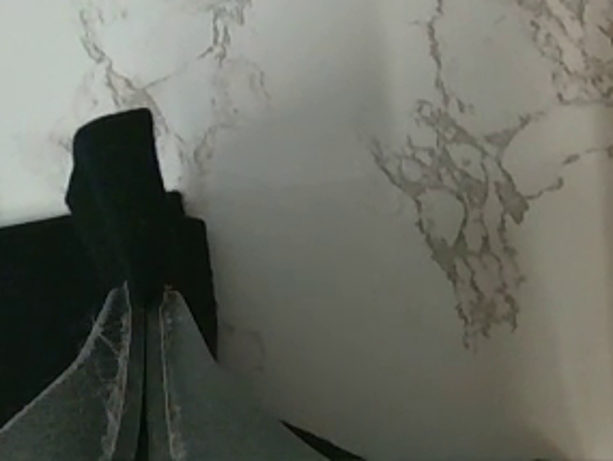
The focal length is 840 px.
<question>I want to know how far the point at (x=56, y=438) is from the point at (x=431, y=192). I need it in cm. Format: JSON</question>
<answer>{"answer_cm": 12.3}</answer>
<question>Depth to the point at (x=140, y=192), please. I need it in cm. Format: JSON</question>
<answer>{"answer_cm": 14.1}</answer>
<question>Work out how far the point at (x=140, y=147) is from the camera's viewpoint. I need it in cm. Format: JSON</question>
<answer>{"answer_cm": 14.2}</answer>
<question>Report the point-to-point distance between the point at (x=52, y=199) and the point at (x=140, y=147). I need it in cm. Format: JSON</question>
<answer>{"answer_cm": 8.3}</answer>
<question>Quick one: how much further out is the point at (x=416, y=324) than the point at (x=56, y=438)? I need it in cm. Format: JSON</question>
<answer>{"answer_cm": 10.7}</answer>
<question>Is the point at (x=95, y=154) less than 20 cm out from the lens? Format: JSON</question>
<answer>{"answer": true}</answer>
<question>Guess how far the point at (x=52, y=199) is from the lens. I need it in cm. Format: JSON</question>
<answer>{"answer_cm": 21.6}</answer>
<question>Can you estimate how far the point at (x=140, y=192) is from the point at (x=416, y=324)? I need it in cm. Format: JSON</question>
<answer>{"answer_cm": 7.5}</answer>
